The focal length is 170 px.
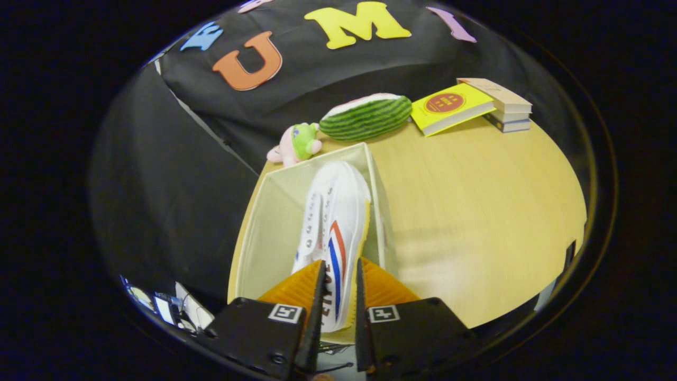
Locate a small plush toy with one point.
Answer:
(295,144)

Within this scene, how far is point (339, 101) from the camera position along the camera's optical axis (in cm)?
61.4

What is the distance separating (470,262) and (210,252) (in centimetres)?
106.5

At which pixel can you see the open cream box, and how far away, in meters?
(267, 232), 0.249 meters

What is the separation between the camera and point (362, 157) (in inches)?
9.39

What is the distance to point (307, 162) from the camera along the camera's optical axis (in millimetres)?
250

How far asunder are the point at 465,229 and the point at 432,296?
14.7 cm

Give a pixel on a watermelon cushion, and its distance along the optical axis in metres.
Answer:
(366, 117), 0.415 metres

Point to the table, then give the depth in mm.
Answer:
(476, 222), 239 mm

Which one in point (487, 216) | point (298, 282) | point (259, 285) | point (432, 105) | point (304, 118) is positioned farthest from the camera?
point (304, 118)

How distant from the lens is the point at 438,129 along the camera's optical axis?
1.309 feet

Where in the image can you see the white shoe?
(333, 222)

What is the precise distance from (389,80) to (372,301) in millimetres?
747

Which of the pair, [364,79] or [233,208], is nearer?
[364,79]

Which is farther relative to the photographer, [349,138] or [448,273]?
[349,138]

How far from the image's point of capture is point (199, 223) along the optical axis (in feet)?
2.064

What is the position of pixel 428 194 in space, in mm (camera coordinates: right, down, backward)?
(176, 5, -324)

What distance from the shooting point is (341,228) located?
0.147 meters

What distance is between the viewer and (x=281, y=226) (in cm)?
28.3

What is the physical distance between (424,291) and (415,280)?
0.029 meters

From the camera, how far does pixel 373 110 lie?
0.402 metres

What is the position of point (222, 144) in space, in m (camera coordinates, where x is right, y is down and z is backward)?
(-0.697, -0.317, -0.766)
